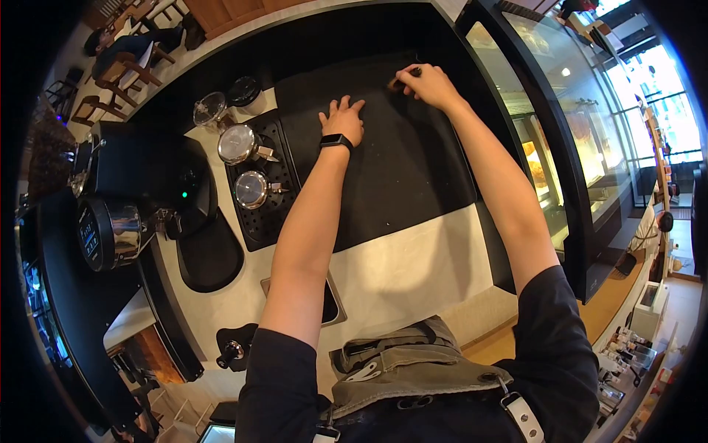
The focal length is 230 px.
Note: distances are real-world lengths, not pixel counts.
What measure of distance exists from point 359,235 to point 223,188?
1.181 feet

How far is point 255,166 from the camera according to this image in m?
0.503

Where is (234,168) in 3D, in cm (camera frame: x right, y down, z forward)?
(-32.5, -13.8, 49.8)

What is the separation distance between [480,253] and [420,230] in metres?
0.185

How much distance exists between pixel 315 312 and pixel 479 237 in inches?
17.91

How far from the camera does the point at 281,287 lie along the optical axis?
0.858 ft

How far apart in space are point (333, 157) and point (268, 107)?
11.42 inches

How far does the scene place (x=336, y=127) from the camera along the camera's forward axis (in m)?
0.416

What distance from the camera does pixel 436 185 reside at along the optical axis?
1.700 feet

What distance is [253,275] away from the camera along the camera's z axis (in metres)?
0.497

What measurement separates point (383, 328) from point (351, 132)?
0.457 metres

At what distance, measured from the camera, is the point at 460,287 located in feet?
1.754

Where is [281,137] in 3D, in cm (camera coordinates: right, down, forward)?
(-19.6, -20.5, 49.0)

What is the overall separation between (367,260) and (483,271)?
0.317 meters

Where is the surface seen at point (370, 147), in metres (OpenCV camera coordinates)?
(0.017, -0.176, 0.510)

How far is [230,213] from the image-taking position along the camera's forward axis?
1.599ft

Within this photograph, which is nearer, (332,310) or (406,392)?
(406,392)

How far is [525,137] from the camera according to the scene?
1.570 ft

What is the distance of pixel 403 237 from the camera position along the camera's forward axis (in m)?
0.524
